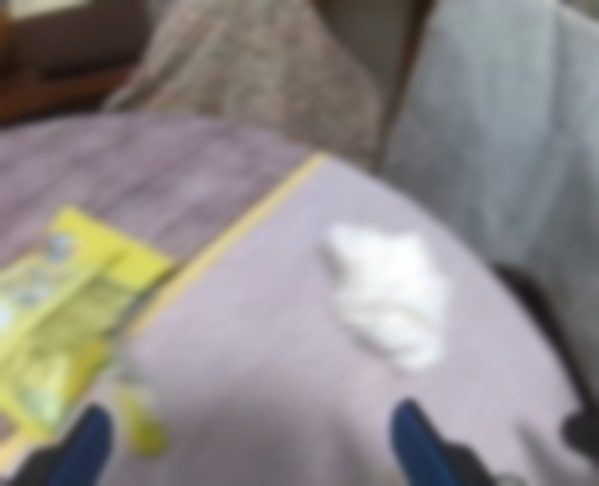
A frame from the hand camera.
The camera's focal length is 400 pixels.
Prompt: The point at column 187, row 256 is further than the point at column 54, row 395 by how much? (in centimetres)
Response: Looks like 9.3 cm.

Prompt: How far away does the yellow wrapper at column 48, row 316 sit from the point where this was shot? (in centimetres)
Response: Its depth is about 17.5 cm.

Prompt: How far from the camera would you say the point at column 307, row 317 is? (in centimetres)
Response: Somewhere near 21.5 cm.

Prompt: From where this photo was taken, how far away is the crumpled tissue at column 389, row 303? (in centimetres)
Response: It's roughly 19.4 cm from the lens.

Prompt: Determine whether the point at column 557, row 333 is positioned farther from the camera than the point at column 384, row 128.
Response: no

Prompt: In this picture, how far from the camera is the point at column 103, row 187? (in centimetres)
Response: Somewhere near 28.9 cm.

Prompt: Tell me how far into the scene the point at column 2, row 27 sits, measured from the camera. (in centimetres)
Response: Around 49.1 cm.

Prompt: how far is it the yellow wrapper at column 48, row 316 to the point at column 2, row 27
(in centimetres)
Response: Somewhere around 66.0 cm.

